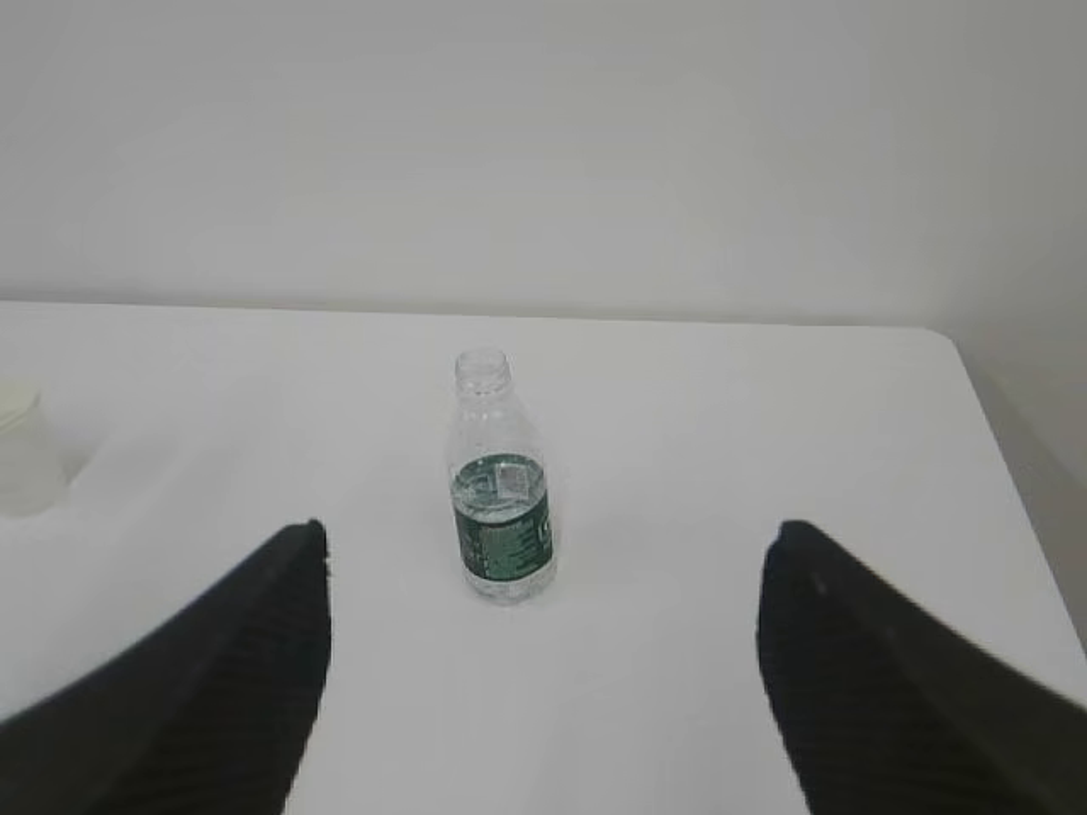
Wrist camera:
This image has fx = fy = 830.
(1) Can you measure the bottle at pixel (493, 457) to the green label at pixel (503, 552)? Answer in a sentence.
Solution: The bottle at pixel (493, 457) and the green label at pixel (503, 552) sit about 0.06 meters from each other.
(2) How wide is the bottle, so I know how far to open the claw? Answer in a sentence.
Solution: The width across the bottle works out to 0.05 meters.
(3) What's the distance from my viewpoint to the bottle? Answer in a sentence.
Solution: Measured from the camera, the bottle is 0.48 meters away.
